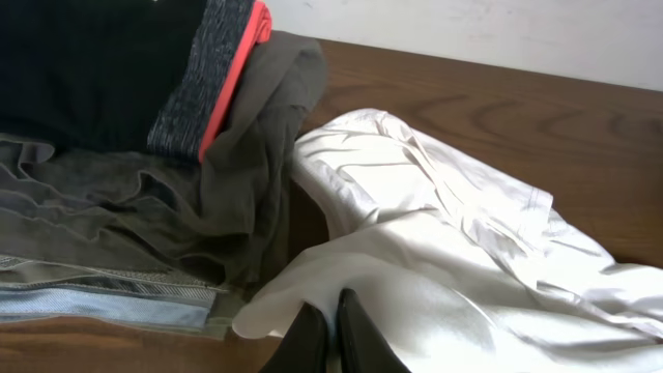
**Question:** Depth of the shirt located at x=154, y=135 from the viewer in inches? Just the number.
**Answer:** 9.3

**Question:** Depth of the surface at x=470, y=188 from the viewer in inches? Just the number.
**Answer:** 12.6

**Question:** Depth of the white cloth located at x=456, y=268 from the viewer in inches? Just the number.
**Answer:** 10.2

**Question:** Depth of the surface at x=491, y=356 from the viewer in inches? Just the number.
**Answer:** 9.0

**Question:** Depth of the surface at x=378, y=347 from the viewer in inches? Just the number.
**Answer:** 2.4

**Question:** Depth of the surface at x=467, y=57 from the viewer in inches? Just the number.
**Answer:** 19.0

